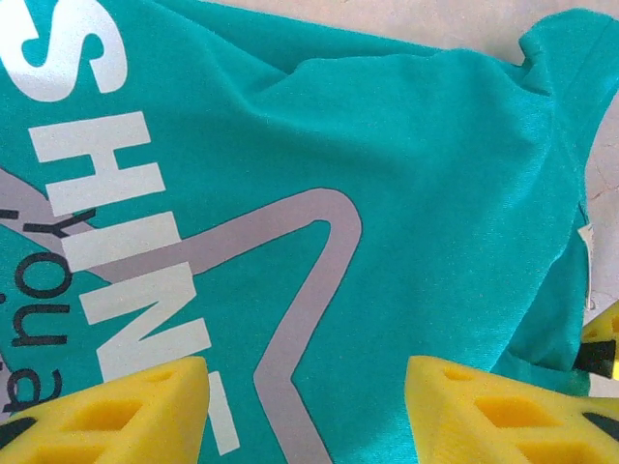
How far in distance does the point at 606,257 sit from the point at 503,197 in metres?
0.16

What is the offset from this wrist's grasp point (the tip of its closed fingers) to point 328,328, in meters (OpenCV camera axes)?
(0.008, -0.001, 0.042)

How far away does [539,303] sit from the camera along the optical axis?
0.17 meters

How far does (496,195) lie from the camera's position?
0.14m

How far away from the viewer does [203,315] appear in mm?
124

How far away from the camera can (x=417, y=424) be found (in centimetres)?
8.6

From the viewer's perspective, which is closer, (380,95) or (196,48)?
(196,48)

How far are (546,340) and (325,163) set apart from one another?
0.440 ft

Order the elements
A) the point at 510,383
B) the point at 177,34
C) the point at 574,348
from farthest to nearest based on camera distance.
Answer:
the point at 574,348 → the point at 177,34 → the point at 510,383

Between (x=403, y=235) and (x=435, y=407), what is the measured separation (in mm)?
78

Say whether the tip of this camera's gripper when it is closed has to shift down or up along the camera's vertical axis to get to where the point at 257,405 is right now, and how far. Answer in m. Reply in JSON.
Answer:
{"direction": "down", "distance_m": 0.022}

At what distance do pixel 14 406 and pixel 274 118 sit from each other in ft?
0.39

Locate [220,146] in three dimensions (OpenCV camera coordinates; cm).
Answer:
(-2.8, -2.9, 12.5)

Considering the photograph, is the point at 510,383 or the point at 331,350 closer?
the point at 510,383

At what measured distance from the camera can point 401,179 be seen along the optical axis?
0.471 feet

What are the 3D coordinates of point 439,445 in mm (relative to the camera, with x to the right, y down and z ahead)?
(26, 41, 73)

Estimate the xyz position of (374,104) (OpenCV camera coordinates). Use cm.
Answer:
(2.7, -4.8, 14.3)

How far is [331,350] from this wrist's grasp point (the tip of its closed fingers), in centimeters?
4.3

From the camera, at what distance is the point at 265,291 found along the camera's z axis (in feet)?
0.42

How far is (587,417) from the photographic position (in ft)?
0.20

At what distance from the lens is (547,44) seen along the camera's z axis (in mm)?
161

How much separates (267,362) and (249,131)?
0.253ft

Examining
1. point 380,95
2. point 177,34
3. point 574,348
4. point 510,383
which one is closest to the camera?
point 510,383

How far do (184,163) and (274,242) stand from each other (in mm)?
39

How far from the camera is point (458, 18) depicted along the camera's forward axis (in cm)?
18.6

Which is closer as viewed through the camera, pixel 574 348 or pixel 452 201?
pixel 452 201

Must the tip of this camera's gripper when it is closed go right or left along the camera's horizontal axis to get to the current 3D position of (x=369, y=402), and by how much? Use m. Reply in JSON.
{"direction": "right", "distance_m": 0.022}
